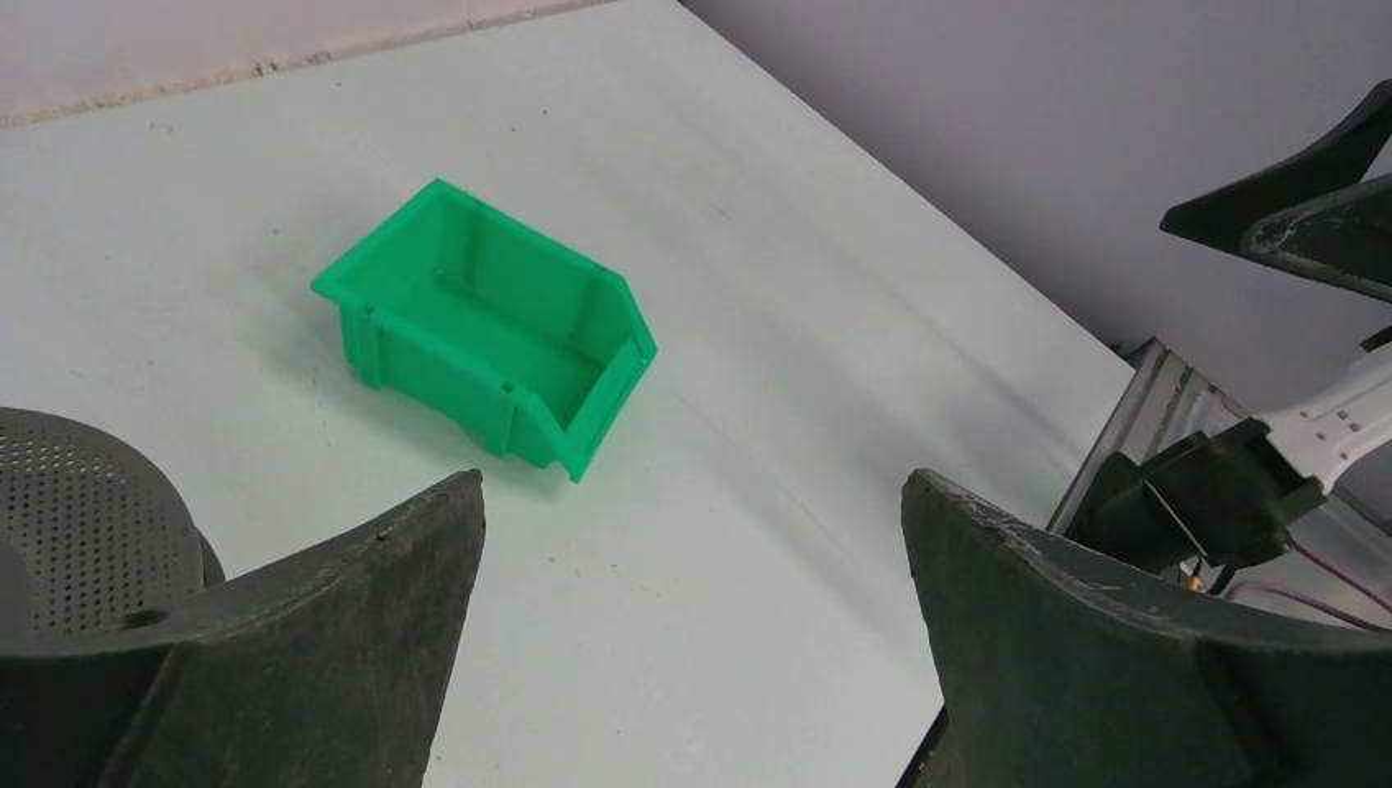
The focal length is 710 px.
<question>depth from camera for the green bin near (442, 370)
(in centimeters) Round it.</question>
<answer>Approx. 41 cm.</answer>
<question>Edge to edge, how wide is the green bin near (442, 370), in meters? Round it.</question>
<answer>Approx. 0.13 m.</answer>
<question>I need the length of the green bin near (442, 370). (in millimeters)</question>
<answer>Approx. 187 mm.</answer>
